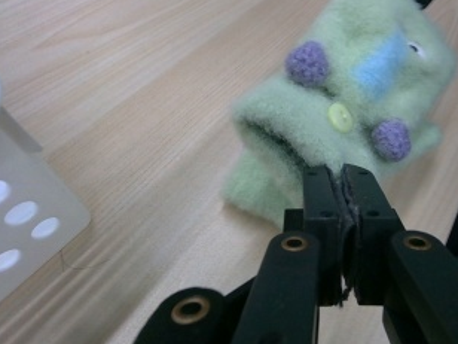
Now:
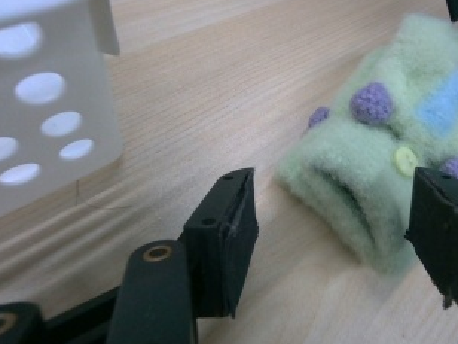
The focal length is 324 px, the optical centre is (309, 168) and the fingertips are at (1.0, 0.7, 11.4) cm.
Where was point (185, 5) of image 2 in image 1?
[120, 76]
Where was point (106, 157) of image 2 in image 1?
[77, 225]
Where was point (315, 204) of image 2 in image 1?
[263, 209]
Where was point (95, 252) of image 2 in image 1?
[87, 305]
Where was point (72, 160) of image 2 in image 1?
[46, 237]
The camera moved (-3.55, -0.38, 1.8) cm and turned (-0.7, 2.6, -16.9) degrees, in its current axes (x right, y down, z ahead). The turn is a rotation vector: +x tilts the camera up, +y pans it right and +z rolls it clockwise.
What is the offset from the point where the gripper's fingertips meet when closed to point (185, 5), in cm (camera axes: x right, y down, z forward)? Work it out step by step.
Match in image 1: (120, 76)
Lens distortion: small
Without the rotation = (120, 76) rotated by (0.7, -2.6, 16.9) degrees = (136, 14)
Shift in x = 136 − 185 = -49 px
Pixels from centre = 136 − 309 = -173 px
Depth = (focal length × move right − pixels from centre × move ahead) ÷ shift = (324 × (-3.55) − (-173) × 1.8) ÷ (-49) = (-1150.2 − (-311.4)) ÷ (-49) = -838.8 ÷ (-49) = 17.1 cm
Right of the camera = (x − centre x) × depth ÷ focal length = (185 − 309) × 17.1 ÷ 324 = -6.5 cm
Down from the camera = (y − centre y) × depth ÷ focal length = (5 − 168) × 17.1 ÷ 324 = -8.6 cm
From the fingertips = (right, down, depth) − fingertips = (-6.5, -8.6, 17.1) − (1.0, 0.7, 11.4) = (-7.5, -9.3, 5.7) cm
Would closing now pinch that exact spot? no
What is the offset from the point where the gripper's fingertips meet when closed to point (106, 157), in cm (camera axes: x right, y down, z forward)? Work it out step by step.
Match in image 1: (77, 225)
Lens distortion: small
Without the rotation = (77, 225) rotated by (0.7, -2.6, 16.9) degrees = (48, 148)
Shift in x = 48 − 106 = -58 px
Pixels from centre = 48 − 309 = -261 px
Depth = (focal length × move right − pixels from centre × move ahead) ÷ shift = (324 × (-3.55) − (-261) × 1.8) ÷ (-58) = (-1150.2 − (-469.8)) ÷ (-58) = -680.4 ÷ (-58) = 11.7 cm
Right of the camera = (x − centre x) × depth ÷ focal length = (106 − 309) × 11.7 ÷ 324 = -7.3 cm
Down from the camera = (y − centre y) × depth ÷ focal length = (157 − 168) × 11.7 ÷ 324 = -0.4 cm
From the fingertips = (right, down, depth) − fingertips = (-7.3, -0.4, 11.7) − (1.0, 0.7, 11.4) = (-8.3, -1.1, 0.3) cm
Would closing now pinch that exact spot? no
